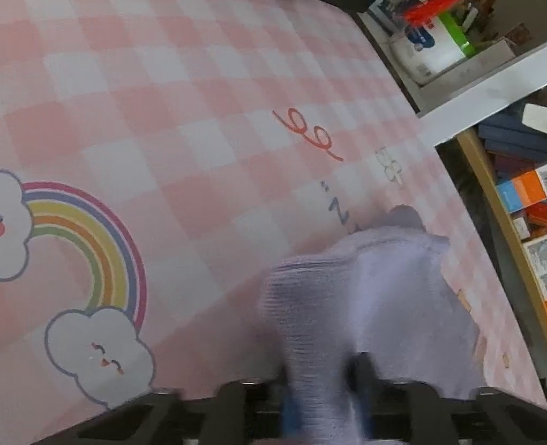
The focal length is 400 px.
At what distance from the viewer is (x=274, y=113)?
24.0 centimetres

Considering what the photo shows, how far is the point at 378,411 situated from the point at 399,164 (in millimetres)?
293

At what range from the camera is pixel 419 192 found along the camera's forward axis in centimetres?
35.3

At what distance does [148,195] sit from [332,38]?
29.4 cm

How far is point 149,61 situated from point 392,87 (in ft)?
1.060

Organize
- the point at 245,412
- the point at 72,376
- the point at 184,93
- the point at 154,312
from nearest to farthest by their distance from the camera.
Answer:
the point at 245,412, the point at 72,376, the point at 154,312, the point at 184,93

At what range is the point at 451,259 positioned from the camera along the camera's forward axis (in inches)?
13.48

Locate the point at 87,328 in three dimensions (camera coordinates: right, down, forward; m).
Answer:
(-0.061, 0.032, 0.116)

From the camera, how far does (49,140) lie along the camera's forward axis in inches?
5.25

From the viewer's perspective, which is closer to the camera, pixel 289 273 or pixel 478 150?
pixel 289 273

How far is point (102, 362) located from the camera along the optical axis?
0.115 metres

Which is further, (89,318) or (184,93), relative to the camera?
(184,93)

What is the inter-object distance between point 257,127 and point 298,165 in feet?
0.107

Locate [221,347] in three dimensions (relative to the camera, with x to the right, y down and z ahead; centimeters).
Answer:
(-2.1, 4.7, 14.7)

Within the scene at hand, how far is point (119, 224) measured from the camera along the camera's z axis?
0.141 metres

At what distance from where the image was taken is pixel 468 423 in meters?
0.072

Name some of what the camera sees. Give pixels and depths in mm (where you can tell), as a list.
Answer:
- lavender fabric [373, 294]
- pink checked tablecloth [115, 84]: 165 mm

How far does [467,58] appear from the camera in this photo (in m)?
0.457
